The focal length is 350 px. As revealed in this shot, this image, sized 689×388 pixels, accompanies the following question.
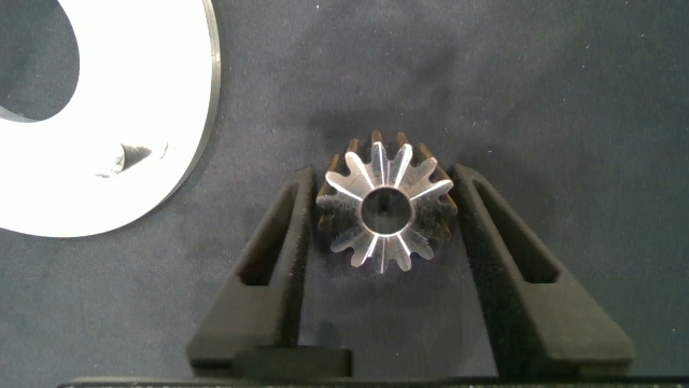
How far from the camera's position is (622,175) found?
12.3 cm

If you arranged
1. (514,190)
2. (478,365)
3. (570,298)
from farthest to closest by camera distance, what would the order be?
(478,365)
(514,190)
(570,298)

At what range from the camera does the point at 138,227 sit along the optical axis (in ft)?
0.47

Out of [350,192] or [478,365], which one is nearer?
[350,192]

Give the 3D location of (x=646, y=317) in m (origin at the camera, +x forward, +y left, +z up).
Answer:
(0.139, -0.119, -0.049)

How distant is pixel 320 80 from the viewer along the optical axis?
12.0 cm

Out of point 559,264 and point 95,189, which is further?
point 95,189

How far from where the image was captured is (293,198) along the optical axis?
4.08 inches

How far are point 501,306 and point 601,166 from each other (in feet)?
0.26

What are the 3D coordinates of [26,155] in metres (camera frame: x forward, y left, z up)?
(0.128, 0.119, 0.014)

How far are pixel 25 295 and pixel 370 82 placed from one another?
17.9cm

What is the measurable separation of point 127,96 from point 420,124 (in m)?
0.10

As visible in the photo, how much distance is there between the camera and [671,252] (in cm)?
13.1

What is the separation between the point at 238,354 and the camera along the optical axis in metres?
0.06

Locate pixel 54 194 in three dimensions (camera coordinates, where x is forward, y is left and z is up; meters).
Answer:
(0.132, 0.113, 0.000)

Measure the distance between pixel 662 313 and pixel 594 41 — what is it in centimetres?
11.0

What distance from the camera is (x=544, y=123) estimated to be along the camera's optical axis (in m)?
0.12

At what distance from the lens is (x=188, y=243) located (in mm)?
143

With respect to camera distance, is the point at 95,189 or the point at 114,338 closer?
the point at 95,189

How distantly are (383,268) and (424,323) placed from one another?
2.03 inches

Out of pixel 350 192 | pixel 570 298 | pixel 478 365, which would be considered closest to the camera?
pixel 570 298

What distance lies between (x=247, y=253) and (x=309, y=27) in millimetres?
78

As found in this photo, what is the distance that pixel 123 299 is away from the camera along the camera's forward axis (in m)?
0.15
